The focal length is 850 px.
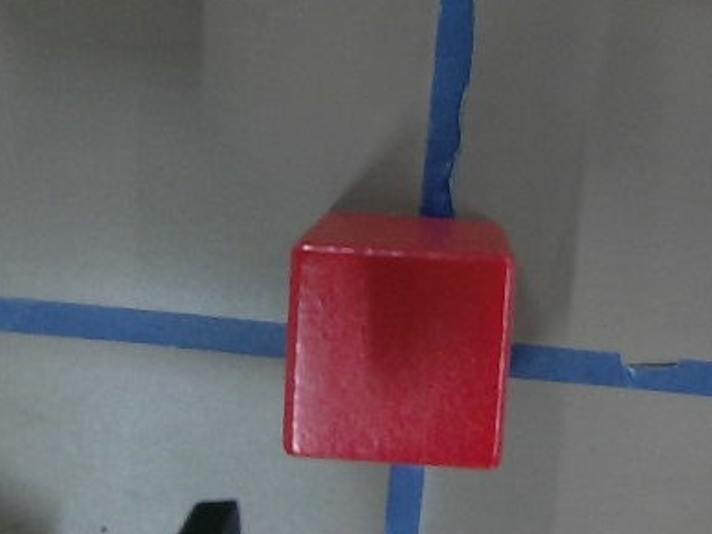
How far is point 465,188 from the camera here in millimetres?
230

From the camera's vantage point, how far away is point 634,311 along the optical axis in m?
0.231

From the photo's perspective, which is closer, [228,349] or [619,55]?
[619,55]

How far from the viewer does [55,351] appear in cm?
25.2

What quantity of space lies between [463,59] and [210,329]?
0.337 ft

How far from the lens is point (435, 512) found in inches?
9.84

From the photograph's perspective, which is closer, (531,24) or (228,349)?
(531,24)

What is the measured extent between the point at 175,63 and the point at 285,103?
1.24 inches

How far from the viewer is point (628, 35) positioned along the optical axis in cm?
21.7

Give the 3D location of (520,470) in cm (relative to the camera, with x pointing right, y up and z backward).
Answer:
(4.7, -5.8, -24.5)

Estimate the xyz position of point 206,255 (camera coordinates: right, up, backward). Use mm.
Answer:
(-41, 3, -242)

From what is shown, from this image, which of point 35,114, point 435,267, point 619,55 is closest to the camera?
point 435,267

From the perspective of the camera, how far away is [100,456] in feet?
0.844

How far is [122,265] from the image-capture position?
24.5 centimetres

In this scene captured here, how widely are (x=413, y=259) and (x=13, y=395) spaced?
5.34 inches

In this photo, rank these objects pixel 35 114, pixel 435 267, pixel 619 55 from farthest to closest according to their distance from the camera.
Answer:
pixel 35 114, pixel 619 55, pixel 435 267

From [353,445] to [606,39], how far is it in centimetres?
12.2

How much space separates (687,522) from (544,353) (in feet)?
0.212

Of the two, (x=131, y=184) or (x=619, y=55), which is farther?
(x=131, y=184)

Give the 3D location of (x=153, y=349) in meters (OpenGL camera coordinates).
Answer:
(-0.057, -0.023, -0.249)

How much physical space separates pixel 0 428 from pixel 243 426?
0.070 meters

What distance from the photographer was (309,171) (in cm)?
23.4

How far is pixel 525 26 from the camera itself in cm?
22.0
